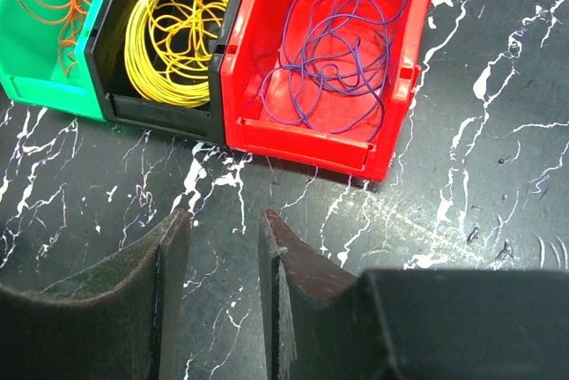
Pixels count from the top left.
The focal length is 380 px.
Input: side-to-side offset of the black bin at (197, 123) from fingertips
Output: Left by 25mm
Input: If the hand keeps moving straight where it points, how far until the fingertips are level with the black bin?
Output: About 143mm
